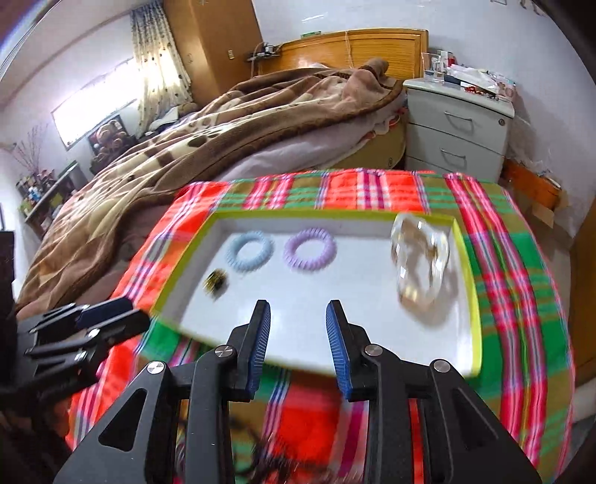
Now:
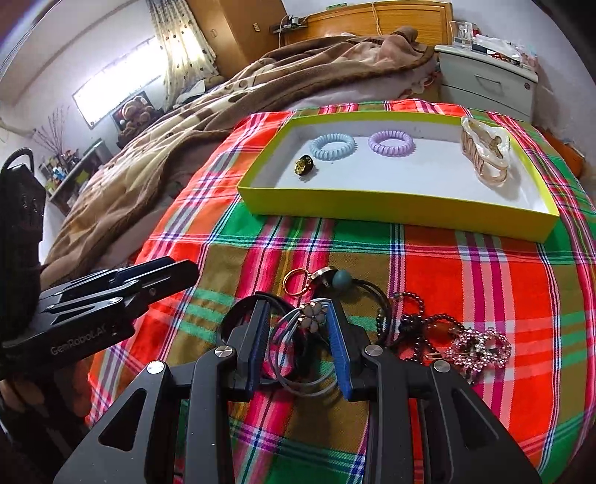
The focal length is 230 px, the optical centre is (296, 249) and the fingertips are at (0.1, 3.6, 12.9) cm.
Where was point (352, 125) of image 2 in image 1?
[273, 222]
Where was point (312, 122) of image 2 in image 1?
[234, 216]
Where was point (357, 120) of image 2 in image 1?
[277, 217]
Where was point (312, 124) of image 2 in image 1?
[234, 218]
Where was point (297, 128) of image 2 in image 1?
[220, 220]
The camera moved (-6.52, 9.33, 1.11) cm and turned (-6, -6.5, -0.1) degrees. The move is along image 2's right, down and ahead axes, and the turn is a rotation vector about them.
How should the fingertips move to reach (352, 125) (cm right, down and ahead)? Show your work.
Same point in image 1: (273, 222)
Lens distortion: too large to triangulate
Depth ≈ 24.3 cm
Right of the camera ≈ 6.8 cm
Down from the camera ≈ -15.1 cm
From the fingertips = (right, down, depth) − fingertips = (6.8, -15.1, 24.3) − (0.1, 3.6, 12.9) = (6.7, -18.7, 11.4) cm
Would closing now pinch that exact spot? no
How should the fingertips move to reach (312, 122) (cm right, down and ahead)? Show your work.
Same point in image 1: (234, 216)
Lens distortion: too large to triangulate
Depth ≈ 25.9 cm
Right of the camera ≈ 2.0 cm
Down from the camera ≈ -16.1 cm
From the fingertips = (right, down, depth) − fingertips = (2.0, -16.1, 25.9) − (0.1, 3.6, 12.9) = (1.9, -19.7, 13.0) cm
Would closing now pinch that exact spot? no
